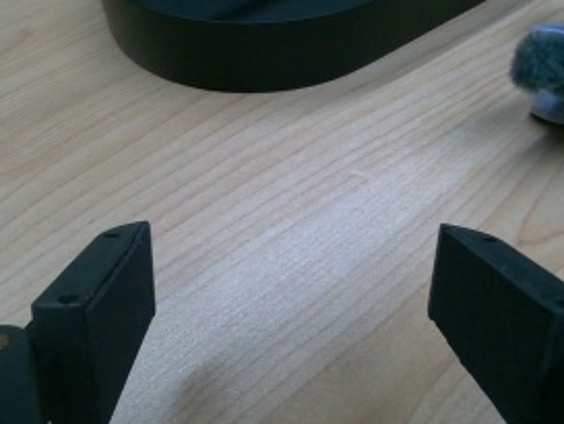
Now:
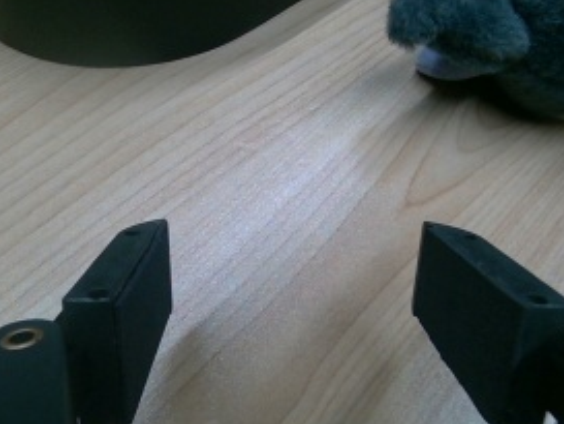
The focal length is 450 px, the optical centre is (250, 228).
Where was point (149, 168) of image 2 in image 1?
[268, 187]
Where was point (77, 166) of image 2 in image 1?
[203, 179]
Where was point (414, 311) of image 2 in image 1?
on the gripper
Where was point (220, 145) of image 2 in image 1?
[334, 171]
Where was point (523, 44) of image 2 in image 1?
out of view
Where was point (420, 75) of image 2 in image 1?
[534, 118]
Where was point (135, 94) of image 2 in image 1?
[256, 118]
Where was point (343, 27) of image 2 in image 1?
[456, 67]
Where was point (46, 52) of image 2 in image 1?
[179, 76]
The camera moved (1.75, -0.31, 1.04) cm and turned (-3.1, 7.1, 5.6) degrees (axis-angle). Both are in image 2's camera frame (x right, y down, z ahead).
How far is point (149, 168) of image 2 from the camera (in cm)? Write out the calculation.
Same point in image 1: (268, 187)
Lens distortion: small
Corrected for the turn = (268, 187) rotated by (3.1, -7.1, -5.6) degrees = (207, 163)
Disparity in x = 207 - 149 = 58 px
Pixels from centre = 207 - 250 = -43 px
Depth = (focal length * move right - pixels from centre * move ahead) / disparity = (450 * 1.75 - (-43) * 1.04) / 58 = (787.5 - (-44.72)) / 58 = 832.22 / 58 = 14.3 cm
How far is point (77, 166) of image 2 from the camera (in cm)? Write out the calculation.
Same point in image 1: (203, 179)
Lens distortion: small
Corrected for the turn = (203, 179) rotated by (3.1, -7.1, -5.6) degrees = (139, 161)
Disparity in x = 139 - 77 = 62 px
Pixels from centre = 139 - 250 = -111 px
Depth = (focal length * move right - pixels from centre * move ahead) / disparity = (450 * 1.75 - (-111) * 1.04) / 62 = (787.5 - (-115.44)) / 62 = 902.94 / 62 = 14.6 cm
